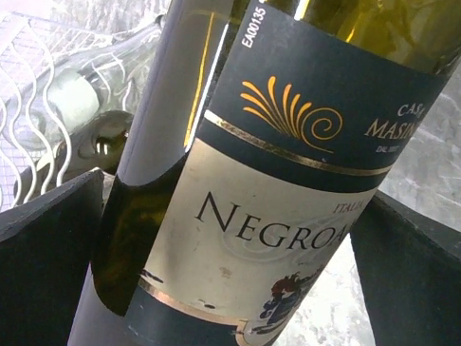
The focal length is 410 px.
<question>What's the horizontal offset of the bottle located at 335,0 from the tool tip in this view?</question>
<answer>Right 25 millimetres.</answer>
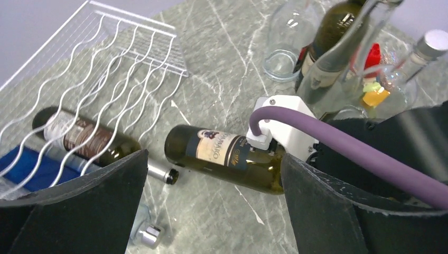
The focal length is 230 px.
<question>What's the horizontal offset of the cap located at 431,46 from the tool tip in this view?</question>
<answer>Right 252 millimetres.</answer>
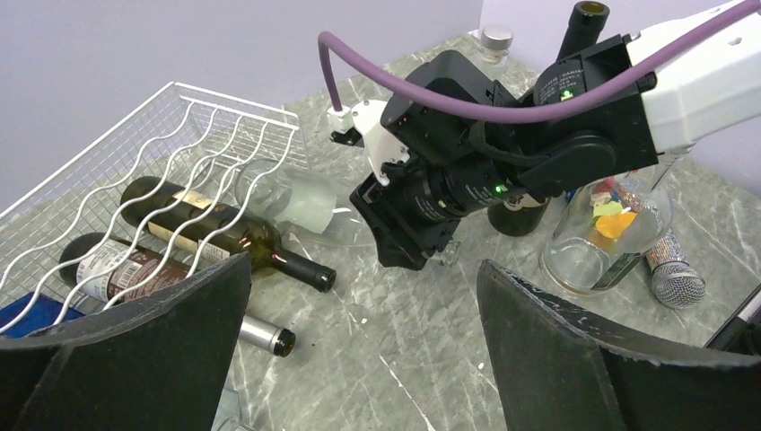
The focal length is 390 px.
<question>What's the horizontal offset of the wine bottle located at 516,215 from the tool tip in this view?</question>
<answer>Right 182 millimetres.</answer>
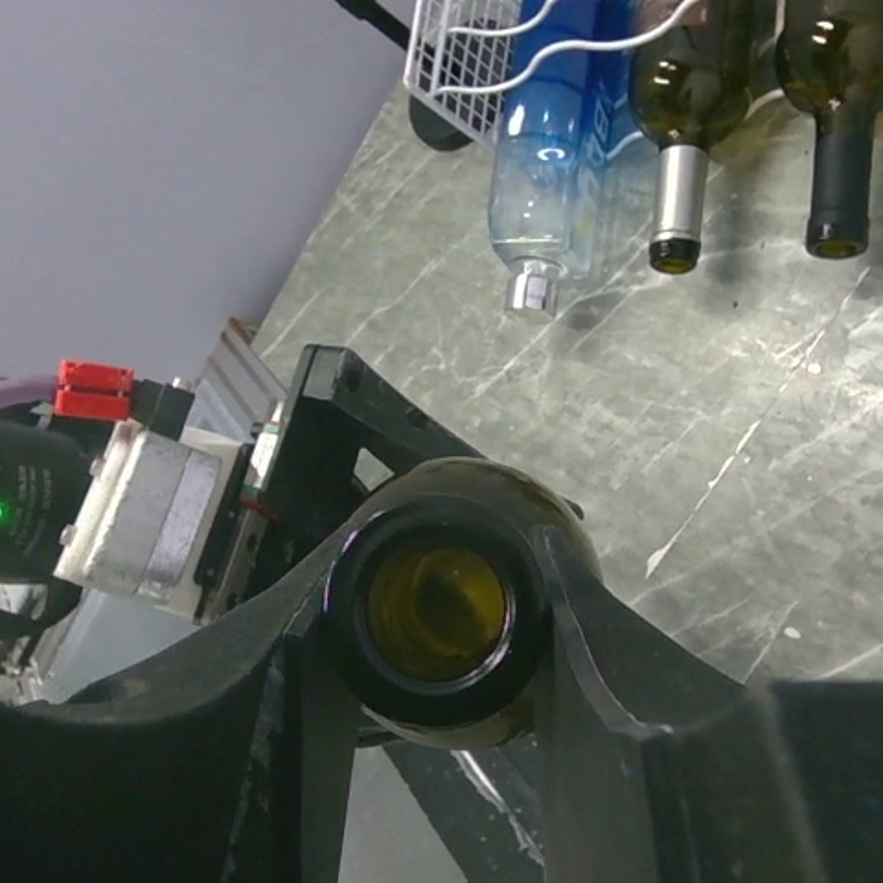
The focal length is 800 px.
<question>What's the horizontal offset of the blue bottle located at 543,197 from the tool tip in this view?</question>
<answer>Right 45 millimetres.</answer>
